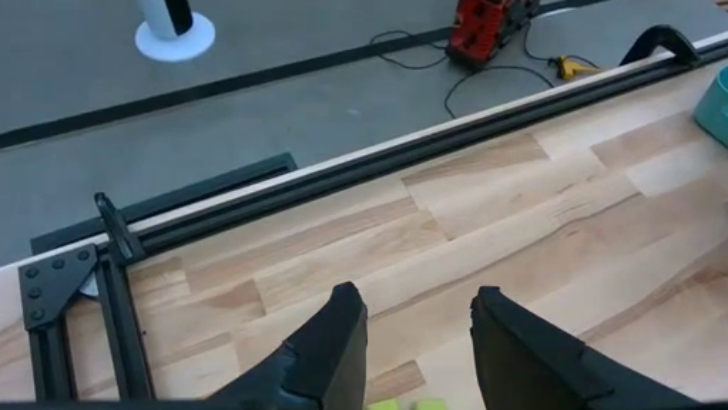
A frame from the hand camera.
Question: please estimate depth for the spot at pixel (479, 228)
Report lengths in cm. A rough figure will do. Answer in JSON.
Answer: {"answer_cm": 47}

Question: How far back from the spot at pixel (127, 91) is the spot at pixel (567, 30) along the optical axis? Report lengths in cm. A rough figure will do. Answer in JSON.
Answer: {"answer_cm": 33}

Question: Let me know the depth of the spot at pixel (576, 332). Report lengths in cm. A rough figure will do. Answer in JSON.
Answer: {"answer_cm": 41}

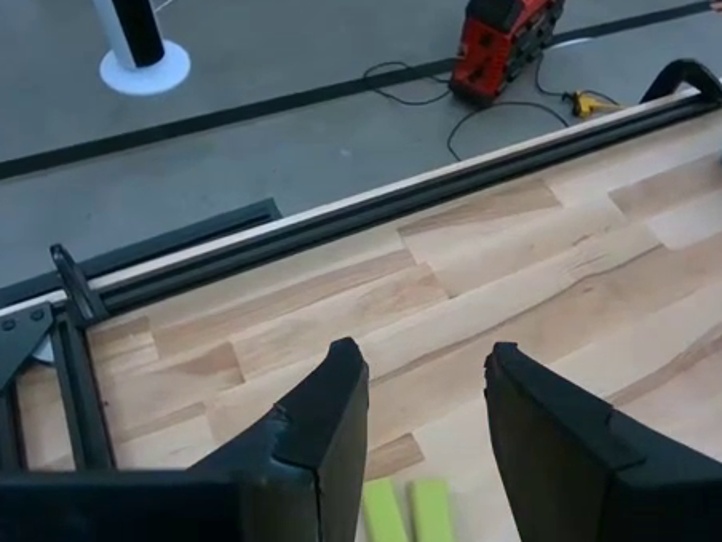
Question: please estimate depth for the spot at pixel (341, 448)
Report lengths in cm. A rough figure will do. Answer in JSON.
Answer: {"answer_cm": 7}

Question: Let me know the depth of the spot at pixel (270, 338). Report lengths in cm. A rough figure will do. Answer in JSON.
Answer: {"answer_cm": 43}

